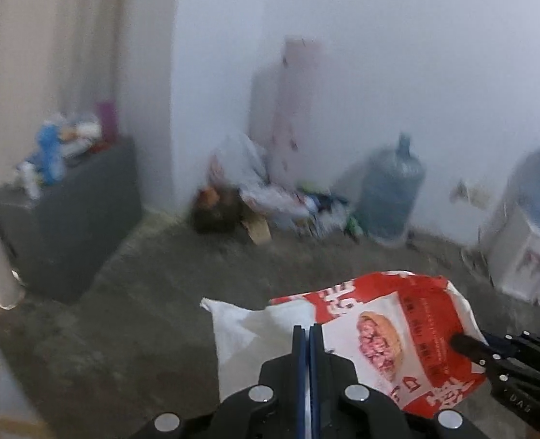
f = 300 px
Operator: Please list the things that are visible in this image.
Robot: Visible are a dark gripper, red and white patterned material, a large bluish jug, a pile of assorted items, a grey block-like unit, a grey floor and pale walls.
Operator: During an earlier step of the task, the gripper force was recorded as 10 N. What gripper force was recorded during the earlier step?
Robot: 10 N
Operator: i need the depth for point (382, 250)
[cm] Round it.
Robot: 118 cm.
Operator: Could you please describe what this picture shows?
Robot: A dark gripper is positioned at a piece of red and white patterned material in a room with a grey floor, pale walls, a large bluish water jug and assorted clutter in the background.
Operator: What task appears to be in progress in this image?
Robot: The gripper appears to be handling a piece of flexible, fabric-like material.
